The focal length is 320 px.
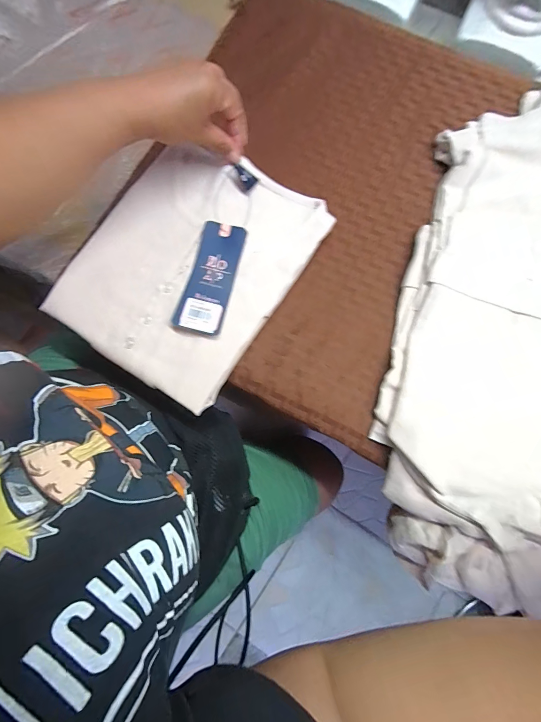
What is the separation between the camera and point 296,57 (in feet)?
1.361

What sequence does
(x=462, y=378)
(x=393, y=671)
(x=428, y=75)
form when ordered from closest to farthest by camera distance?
(x=393, y=671) < (x=462, y=378) < (x=428, y=75)

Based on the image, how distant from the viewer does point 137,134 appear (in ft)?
0.926

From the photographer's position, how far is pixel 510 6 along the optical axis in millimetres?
426

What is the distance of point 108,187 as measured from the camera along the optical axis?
0.384 metres

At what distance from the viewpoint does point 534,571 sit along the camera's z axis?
0.916ft

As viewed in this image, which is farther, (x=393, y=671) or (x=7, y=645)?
(x=393, y=671)

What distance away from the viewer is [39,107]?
24.3 centimetres

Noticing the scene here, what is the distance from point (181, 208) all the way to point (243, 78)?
8.60 inches

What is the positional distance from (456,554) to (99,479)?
1.027ft

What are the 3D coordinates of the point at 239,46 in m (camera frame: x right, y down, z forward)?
(-0.040, -0.410, 0.421)

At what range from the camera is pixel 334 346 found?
1.156 ft

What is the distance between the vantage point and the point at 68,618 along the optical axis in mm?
148

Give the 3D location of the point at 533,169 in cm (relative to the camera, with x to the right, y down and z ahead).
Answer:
(29.3, -21.3, 36.0)

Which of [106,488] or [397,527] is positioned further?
[397,527]

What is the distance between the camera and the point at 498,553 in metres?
0.285

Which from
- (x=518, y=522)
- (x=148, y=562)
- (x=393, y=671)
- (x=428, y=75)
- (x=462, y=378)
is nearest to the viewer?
(x=148, y=562)

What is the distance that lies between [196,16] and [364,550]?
119.6cm

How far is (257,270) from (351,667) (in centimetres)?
33.7

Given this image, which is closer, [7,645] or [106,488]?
[7,645]

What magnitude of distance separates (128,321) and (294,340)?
0.564 ft

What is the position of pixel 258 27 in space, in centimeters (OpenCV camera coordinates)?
(-1.5, -43.3, 41.9)

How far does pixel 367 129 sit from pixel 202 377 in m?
0.365
